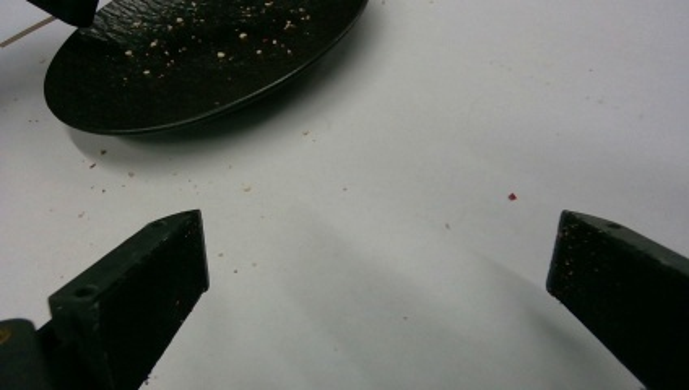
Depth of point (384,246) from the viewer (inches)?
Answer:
Approximately 5.1 in.
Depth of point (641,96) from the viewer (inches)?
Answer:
Approximately 5.7 in.
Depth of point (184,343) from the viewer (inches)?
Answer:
Approximately 4.8 in.
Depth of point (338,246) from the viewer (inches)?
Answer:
Approximately 5.2 in.
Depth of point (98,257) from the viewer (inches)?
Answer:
Approximately 6.0 in.
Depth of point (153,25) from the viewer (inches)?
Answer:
Approximately 10.0 in.
